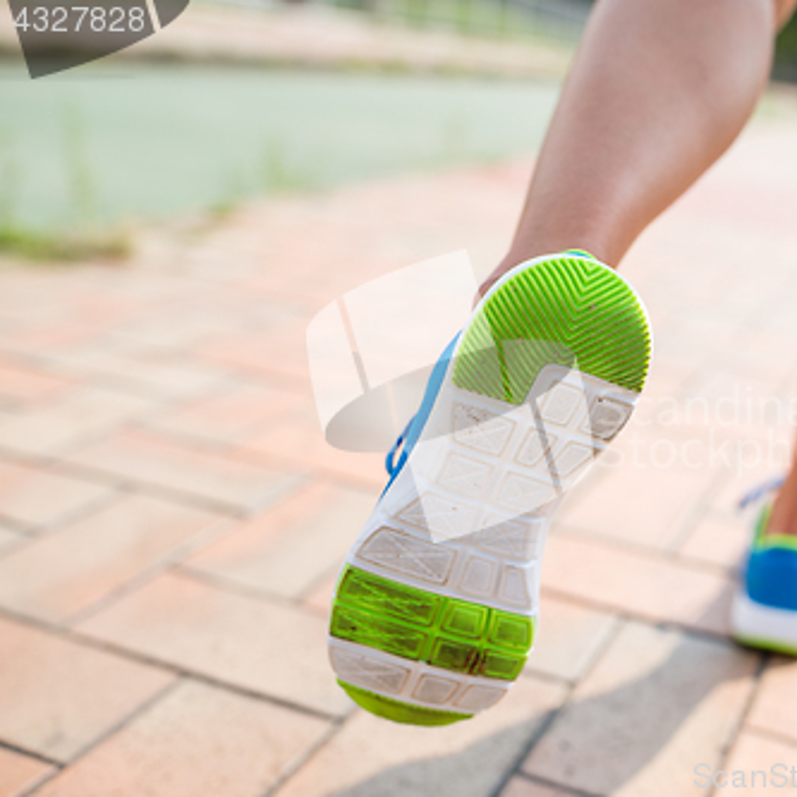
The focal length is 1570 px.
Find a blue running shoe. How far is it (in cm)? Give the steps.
Location: (487, 491)
Edges: (381, 712), (592, 257)
Apparent size = √((592 − 381)² + (712 − 257)²) = 502 px
Actual size ≈ 25.0 cm
Depth = focal length × actual size / apparent size = 1570 × 25.0 / 502 = 78.2 cm
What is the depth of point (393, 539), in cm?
78.7
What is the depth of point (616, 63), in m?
0.82
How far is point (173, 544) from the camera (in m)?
1.15
